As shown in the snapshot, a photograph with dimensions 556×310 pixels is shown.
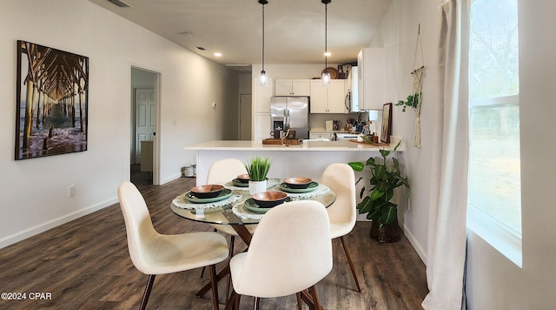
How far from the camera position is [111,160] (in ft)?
13.8

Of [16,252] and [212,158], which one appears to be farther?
[212,158]

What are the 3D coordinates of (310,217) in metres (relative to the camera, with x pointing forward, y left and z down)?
(1.21, -0.13, 0.25)

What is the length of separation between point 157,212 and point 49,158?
131 centimetres

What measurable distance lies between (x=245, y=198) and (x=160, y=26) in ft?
13.1

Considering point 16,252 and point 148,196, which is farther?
point 148,196

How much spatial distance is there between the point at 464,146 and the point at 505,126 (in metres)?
0.22

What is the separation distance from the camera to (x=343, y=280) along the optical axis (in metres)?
2.18

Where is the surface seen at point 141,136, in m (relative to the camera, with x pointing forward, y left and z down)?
(7.34, 3.36, -0.46)

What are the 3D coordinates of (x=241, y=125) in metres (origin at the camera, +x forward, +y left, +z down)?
(9.14, 1.13, -0.89)

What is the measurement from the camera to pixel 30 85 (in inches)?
116

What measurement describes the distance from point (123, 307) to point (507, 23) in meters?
2.62

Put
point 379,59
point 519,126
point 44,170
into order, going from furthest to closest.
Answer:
point 379,59 > point 44,170 > point 519,126

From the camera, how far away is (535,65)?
44.2 inches

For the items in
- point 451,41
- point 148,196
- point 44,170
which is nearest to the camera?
point 451,41

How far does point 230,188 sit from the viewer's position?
2045 millimetres

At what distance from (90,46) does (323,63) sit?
480 cm

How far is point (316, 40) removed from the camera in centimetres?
521

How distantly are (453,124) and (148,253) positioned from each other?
182 centimetres

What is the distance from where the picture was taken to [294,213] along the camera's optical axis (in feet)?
3.85

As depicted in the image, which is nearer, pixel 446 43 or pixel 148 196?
pixel 446 43

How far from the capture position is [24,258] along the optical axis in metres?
2.52

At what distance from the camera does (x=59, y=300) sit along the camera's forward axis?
1923 millimetres
